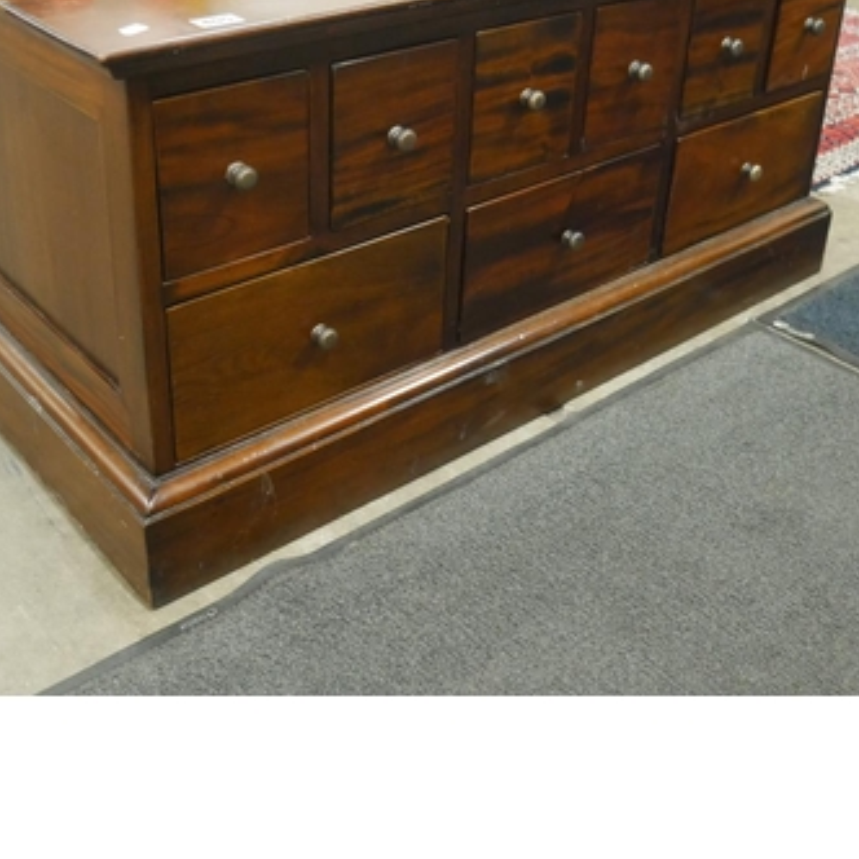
Operator: From this vantage point, how far off is the wooden table near 353,177?
[1] 174 centimetres [2] 93 centimetres [3] 329 centimetres
Robot: [1]
Operator: Find the distance between the wooden table near 353,177 and the wooden drawer front near 296,335.
[1] 8 centimetres [2] 16 centimetres
Robot: [2]
